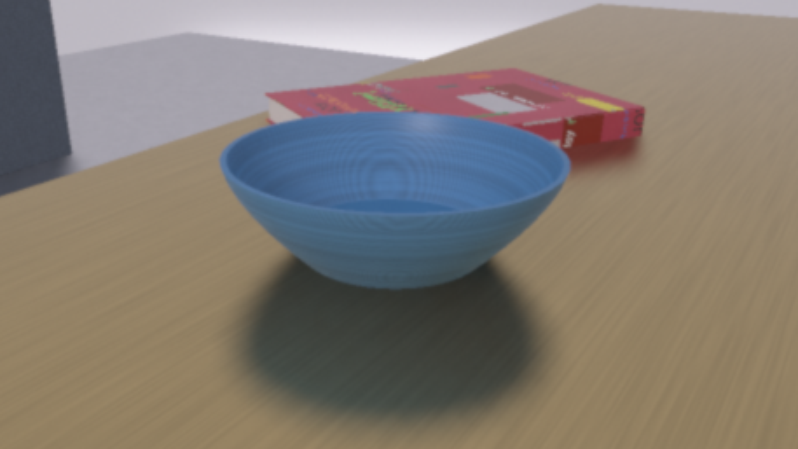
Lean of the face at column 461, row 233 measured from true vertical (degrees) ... 28°
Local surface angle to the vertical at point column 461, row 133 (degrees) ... 25°
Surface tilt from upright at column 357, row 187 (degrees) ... 43°
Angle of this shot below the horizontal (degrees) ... 22°
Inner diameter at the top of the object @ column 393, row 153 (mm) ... 120 mm
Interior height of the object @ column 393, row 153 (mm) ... 31 mm
